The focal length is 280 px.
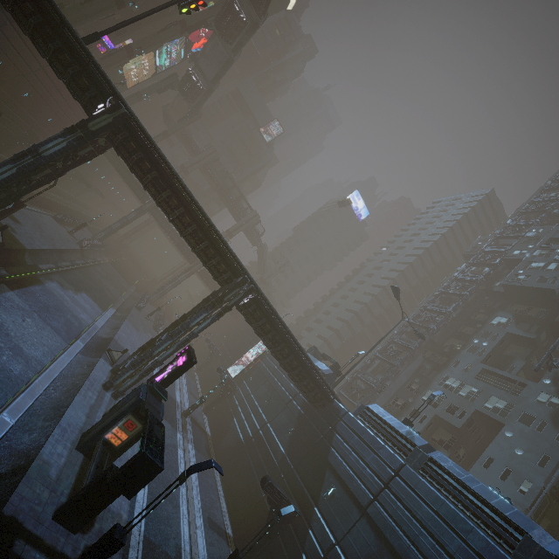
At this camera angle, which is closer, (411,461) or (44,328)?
(411,461)

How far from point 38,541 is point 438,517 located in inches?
676

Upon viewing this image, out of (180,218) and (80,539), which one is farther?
(180,218)

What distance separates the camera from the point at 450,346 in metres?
40.1

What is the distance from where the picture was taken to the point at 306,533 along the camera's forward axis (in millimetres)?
17109

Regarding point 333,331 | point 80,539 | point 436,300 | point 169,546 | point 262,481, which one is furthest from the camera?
point 333,331

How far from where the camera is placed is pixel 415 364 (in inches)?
1561

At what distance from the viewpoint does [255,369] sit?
120 feet

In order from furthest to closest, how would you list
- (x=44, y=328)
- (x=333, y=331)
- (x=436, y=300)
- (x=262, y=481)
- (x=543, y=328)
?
1. (x=333, y=331)
2. (x=436, y=300)
3. (x=543, y=328)
4. (x=44, y=328)
5. (x=262, y=481)

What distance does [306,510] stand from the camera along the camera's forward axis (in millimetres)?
18203

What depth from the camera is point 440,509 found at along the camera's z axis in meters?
14.5

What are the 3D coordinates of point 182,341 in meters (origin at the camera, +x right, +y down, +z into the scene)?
(-6.91, 4.43, 19.84)

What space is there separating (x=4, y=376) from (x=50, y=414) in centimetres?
292

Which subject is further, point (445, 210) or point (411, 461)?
point (445, 210)

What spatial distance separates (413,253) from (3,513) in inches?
2872

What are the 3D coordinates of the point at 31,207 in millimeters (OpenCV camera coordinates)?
(-27672, -8053, 31234)

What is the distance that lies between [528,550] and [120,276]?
5749cm

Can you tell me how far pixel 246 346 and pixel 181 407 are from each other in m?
15.8

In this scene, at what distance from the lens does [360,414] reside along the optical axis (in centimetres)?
2253

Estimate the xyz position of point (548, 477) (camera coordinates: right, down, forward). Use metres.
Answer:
(22.96, 16.85, 23.81)

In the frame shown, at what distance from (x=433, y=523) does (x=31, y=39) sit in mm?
34149

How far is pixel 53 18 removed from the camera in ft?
49.8

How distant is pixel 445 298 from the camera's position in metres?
46.8
